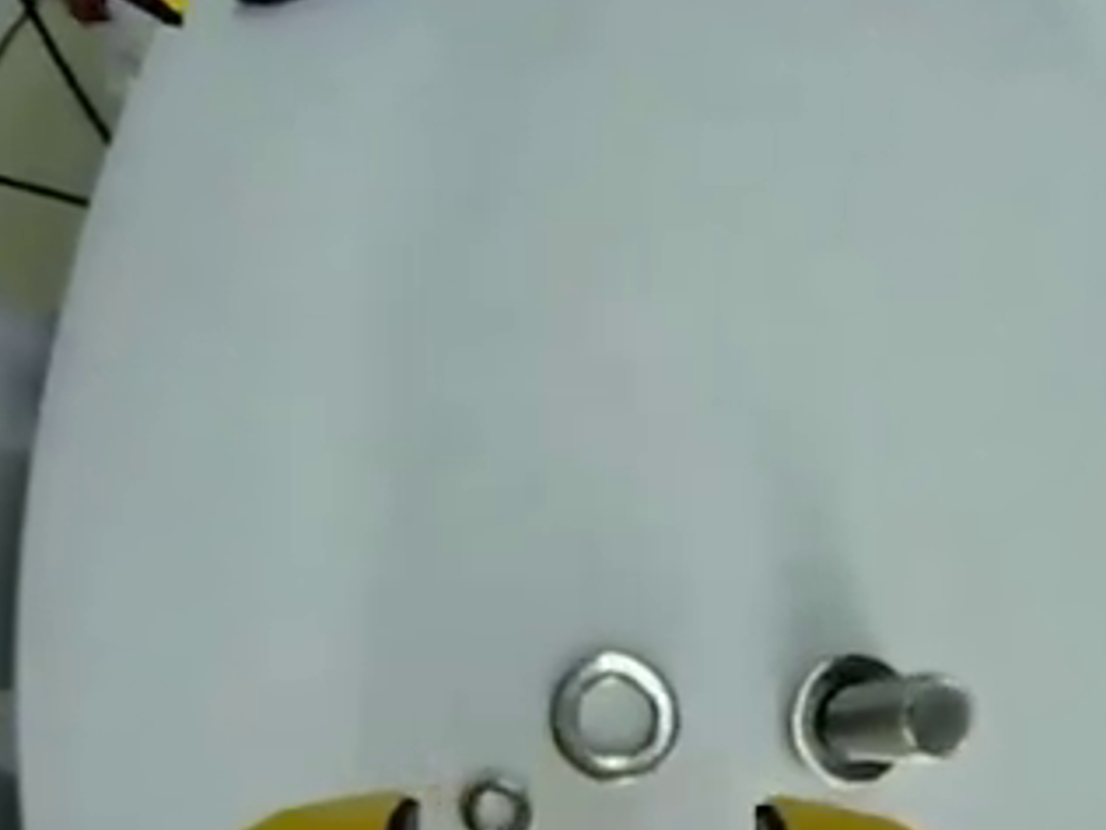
Q1. To widen the gap between the large washer at pixel 614,712 and the large upright bolt at pixel 876,719 by moving only the large washer at pixel 614,712, should it be shoved left or right in the image?
A1. left

Q2. To keep the large upright bolt at pixel 876,719 in the shot while discarding one half, left or right, which half goes?
A2. left

